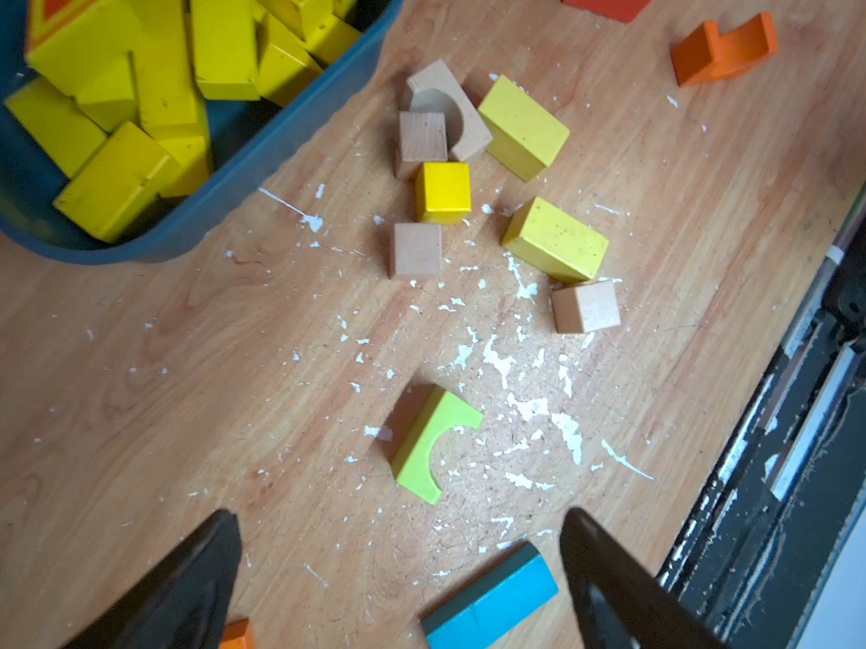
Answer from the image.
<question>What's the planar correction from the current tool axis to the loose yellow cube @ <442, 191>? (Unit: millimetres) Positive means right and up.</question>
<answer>(28, 50)</answer>
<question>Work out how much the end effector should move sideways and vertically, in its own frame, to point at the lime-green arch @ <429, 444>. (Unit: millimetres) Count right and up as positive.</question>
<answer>(20, -76)</answer>
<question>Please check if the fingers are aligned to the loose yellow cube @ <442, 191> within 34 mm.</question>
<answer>No</answer>
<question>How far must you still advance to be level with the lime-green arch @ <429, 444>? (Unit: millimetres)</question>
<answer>104</answer>
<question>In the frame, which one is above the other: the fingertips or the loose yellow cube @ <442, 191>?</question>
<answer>The loose yellow cube @ <442, 191></answer>
